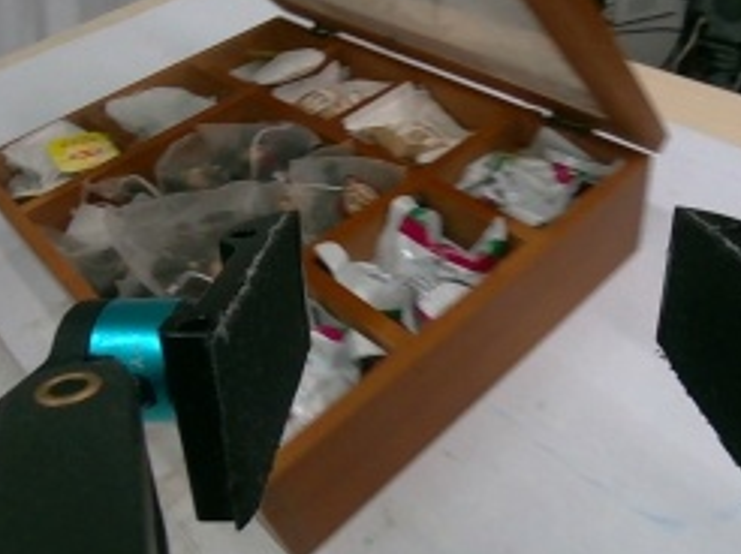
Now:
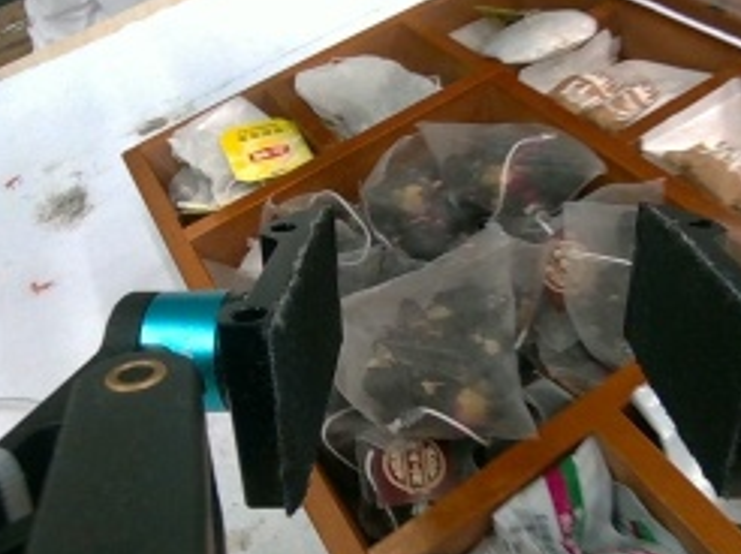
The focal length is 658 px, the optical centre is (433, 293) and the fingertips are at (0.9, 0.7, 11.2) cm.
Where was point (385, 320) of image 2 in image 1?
[166, 236]
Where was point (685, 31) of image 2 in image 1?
[382, 58]
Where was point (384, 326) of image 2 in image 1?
[166, 240]
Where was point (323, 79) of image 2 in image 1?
[128, 104]
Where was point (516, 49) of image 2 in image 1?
[268, 75]
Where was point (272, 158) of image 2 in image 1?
[88, 156]
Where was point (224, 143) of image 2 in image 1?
[50, 149]
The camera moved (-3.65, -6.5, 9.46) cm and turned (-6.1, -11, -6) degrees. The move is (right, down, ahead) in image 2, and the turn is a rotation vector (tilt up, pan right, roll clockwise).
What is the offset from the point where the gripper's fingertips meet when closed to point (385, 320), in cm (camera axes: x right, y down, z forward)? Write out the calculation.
Match in image 1: (166, 236)
Lens distortion: small
With the camera's turn undone = (166, 236) rotated by (6.1, 11, 6) degrees = (311, 149)
Shift in y = 149 - 320 = -171 px
Pixels from centre = 149 - 293 = -144 px
Depth = (focal length × move down - pixels from centre × move ahead) / shift = (658 × (-6.5) - (-144) × 9.46) / (-171) = (-4277 - (-1362.24)) / (-171) = -2914.76 / (-171) = 17.0 cm
Right of the camera = (x - centre x) × depth / focal length = (385 - 433) × 17.0 / 658 = -1.2 cm
Down from the camera = (y - centre y) × depth / focal length = (320 - 293) × 17.0 / 658 = 0.7 cm
Offset = (right, down, depth) - fingertips = (-1.2, 0.7, 17.0) - (0.9, 0.7, 11.2) = (-2.1, 0.0, 5.8) cm
Between the fingers? no
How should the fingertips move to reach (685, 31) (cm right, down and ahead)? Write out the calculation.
Match in image 1: (382, 58)
Lens distortion: small
With the camera's turn undone = (382, 58) rotated by (6.1, 11, 6) degrees = (539, -24)
Shift in x = 539 - 685 = -146 px
Pixels from centre = 539 - 433 = 106 px
Depth = (focal length × move right - pixels from centre × move ahead) / shift = (658 × (-3.65) - 106 × 9.46) / (-146) = (-2401.7 - 1002.76) / (-146) = -3404.46 / (-146) = 23.3 cm
Right of the camera = (x - centre x) × depth / focal length = (685 - 433) × 23.3 / 658 = 8.9 cm
Down from the camera = (y - centre y) × depth / focal length = (31 - 293) × 23.3 / 658 = -9.3 cm
Offset = (right, down, depth) - fingertips = (8.9, -9.3, 23.3) - (0.9, 0.7, 11.2) = (8.0, -10.0, 12.1) cm
Between the fingers? no
